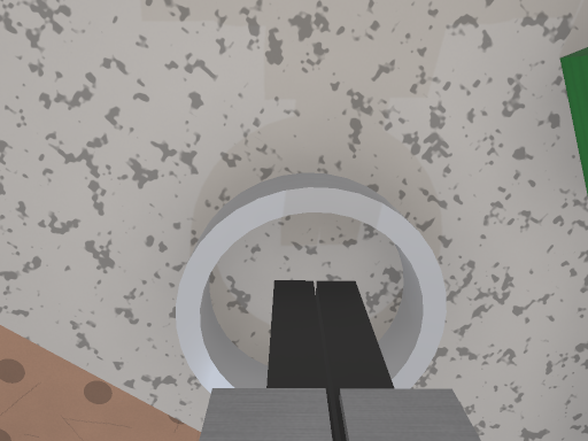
Prompt: How far past the fingertips, in the pointing direction, is the surface at [2, 66], in centimeters? Leave out the unit.
Response: 1.3

Prompt: distance left right from fingers to the roll of tape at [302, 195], in centimeters?
Response: 0.4 to the left

Prompt: Is the pointing axis of your fingers within 1.9 centimeters of the surface at [253, 161]? (yes/no)
Response: No.

Prompt: How far back from the lens is the roll of tape, in centimeters? Leave out the unit.
Response: 13.9

